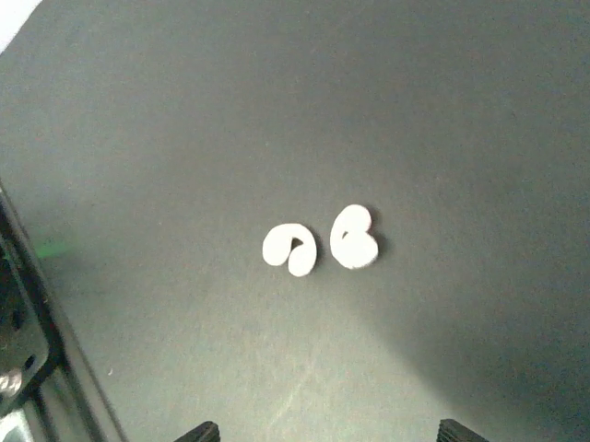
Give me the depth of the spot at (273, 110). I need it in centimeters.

24cm

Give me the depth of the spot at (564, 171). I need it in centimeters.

16cm

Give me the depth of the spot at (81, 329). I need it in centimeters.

27cm

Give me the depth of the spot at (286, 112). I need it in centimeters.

24cm

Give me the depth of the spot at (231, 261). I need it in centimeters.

23cm

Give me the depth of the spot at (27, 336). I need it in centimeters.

27cm

